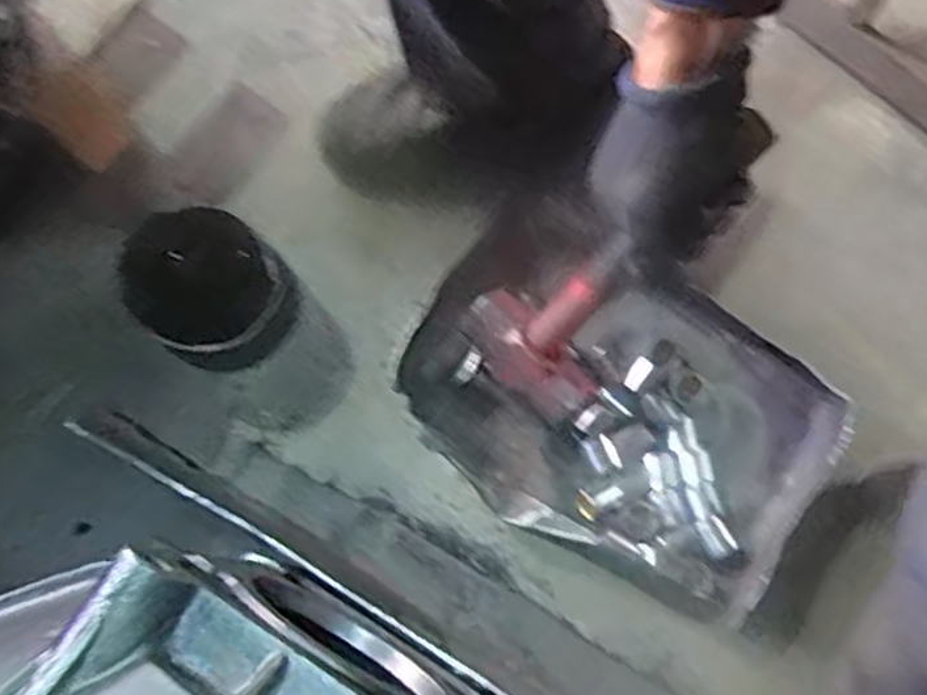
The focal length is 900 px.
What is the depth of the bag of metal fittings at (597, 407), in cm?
66.0
